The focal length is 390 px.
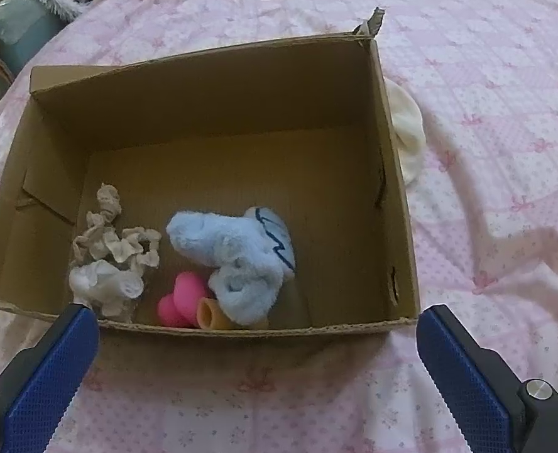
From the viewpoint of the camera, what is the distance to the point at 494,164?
33.7cm

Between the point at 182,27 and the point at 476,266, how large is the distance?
671mm

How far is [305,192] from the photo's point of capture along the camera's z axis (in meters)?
0.314

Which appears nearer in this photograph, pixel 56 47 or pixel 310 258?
pixel 310 258

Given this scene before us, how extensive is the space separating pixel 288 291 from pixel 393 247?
8.5 centimetres

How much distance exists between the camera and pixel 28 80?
1.564ft

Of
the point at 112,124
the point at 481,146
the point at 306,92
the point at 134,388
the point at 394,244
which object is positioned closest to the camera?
the point at 394,244

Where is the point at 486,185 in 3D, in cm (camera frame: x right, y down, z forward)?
(19.4, -3.6, 32.3)

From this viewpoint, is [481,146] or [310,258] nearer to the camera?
[310,258]

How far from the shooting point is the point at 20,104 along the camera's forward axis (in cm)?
45.4

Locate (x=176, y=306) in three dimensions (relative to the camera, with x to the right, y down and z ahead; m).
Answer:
(-0.069, 0.055, 0.253)

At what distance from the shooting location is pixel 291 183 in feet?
1.045

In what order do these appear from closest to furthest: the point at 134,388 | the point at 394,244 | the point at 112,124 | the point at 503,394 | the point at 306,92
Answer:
the point at 503,394 → the point at 394,244 → the point at 134,388 → the point at 306,92 → the point at 112,124

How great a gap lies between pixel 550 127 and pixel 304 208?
0.312 m

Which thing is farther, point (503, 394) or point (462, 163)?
point (462, 163)

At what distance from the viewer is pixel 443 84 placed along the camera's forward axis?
433 millimetres

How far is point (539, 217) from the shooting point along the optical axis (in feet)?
0.923

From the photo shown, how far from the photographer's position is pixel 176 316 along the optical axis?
258 millimetres

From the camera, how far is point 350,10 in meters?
0.649

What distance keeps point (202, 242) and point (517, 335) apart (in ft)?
0.742

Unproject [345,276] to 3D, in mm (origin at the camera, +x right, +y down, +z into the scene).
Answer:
(49, 37, 284)

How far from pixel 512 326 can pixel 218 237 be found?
0.700 ft

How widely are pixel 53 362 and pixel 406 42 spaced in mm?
600
